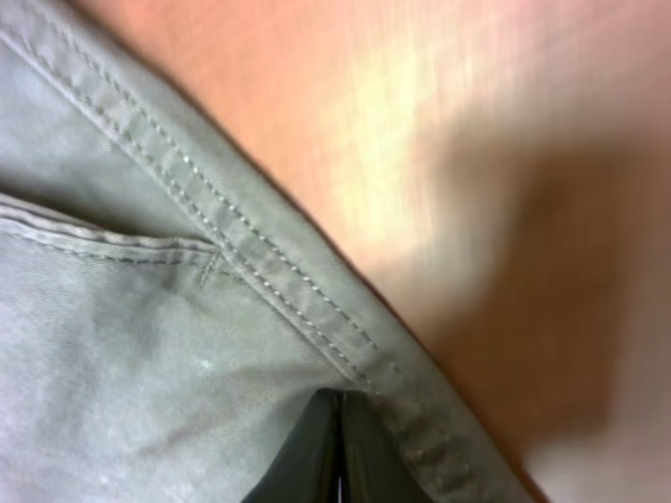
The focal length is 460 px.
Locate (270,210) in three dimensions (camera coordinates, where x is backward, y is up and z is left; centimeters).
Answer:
(-9.4, 0.9, 1.3)

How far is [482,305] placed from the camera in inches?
3.31

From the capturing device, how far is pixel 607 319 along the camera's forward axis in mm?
78

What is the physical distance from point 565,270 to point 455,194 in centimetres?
2.3

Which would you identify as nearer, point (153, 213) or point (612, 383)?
point (612, 383)

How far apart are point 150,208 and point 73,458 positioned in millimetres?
71

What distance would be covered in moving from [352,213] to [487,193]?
2.5 centimetres

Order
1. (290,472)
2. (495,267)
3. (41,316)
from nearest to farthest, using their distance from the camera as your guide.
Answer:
(290,472) → (495,267) → (41,316)

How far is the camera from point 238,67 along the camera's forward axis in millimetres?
93

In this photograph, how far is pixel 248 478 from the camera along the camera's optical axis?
0.103m

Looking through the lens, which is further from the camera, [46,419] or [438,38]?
[46,419]

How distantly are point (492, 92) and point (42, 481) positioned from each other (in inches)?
5.72

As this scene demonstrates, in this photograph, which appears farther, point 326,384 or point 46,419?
point 46,419

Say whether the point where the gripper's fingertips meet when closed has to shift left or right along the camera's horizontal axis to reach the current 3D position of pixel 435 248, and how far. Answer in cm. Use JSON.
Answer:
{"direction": "right", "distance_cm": 1.8}

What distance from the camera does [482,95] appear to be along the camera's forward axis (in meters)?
0.079

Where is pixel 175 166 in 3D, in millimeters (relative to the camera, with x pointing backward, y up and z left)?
(-97, 18, 34)

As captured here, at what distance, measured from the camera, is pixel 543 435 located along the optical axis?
0.084 m

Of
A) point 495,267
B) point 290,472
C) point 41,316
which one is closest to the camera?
point 290,472

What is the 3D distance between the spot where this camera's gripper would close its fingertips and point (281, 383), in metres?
0.014

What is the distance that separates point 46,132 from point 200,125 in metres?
0.040

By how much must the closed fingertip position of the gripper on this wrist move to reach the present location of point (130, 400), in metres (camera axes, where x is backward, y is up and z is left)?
(-0.014, -0.001, 0.050)

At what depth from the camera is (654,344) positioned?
76mm

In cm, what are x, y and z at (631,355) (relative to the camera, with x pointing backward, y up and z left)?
(-7.7, -1.8, -5.1)

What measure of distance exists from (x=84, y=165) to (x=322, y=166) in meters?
0.057

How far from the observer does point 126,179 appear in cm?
10.1

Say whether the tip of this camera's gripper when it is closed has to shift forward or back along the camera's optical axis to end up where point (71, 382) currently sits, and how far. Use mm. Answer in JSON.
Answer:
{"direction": "forward", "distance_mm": 18}

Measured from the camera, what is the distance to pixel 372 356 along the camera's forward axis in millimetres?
91
